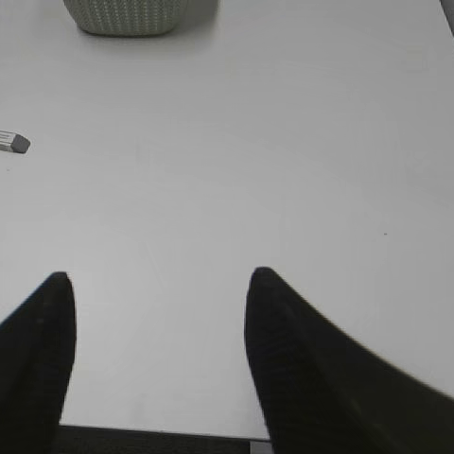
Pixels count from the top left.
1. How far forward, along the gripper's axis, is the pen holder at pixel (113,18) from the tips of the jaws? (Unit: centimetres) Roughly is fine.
43 cm.
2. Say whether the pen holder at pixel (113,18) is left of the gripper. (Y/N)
Y.
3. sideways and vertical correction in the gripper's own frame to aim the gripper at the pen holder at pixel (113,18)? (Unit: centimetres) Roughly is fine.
Left: 4 cm, up: 5 cm.
